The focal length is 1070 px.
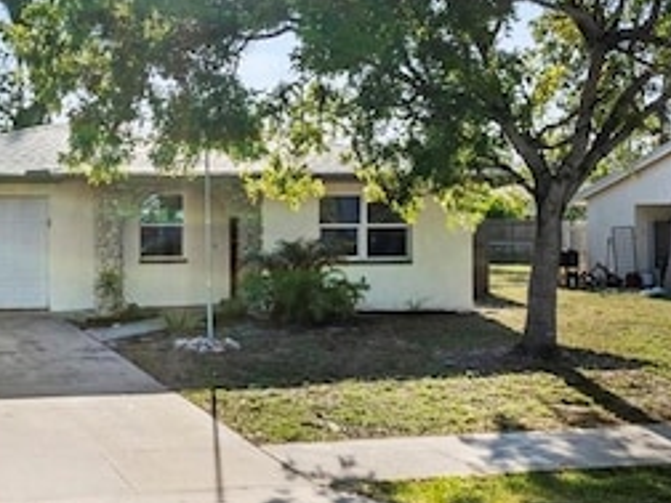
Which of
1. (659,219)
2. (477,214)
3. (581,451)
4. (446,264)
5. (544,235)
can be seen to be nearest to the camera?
(581,451)

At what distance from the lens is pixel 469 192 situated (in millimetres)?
15168

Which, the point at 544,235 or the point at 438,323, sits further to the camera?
the point at 438,323

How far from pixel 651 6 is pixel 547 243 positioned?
116 inches

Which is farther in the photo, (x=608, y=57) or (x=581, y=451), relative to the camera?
(x=608, y=57)

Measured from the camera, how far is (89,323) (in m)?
16.4

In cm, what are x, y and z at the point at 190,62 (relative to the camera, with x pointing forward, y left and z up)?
(1132, 155, 202)

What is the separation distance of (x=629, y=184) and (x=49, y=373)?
19.6m

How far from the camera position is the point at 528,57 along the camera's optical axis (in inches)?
584

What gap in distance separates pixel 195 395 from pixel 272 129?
4.01m

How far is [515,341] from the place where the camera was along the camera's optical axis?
50.4ft

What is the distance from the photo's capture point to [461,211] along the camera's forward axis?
1600 centimetres

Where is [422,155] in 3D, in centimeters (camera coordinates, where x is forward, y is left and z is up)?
(1192, -90, 104)

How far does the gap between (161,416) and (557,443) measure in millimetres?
3330

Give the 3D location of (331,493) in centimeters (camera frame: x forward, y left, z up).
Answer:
(724, 5, -160)

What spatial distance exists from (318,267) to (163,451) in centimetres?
885

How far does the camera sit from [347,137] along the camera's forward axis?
43.8 feet

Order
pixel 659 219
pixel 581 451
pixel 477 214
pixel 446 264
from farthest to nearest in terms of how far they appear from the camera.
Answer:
pixel 659 219, pixel 446 264, pixel 477 214, pixel 581 451

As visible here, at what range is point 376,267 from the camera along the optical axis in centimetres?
1873

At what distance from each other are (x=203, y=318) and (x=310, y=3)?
23.2 feet

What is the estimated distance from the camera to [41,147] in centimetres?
1815

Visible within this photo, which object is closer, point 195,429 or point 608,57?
point 195,429

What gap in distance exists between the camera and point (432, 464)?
27.0ft
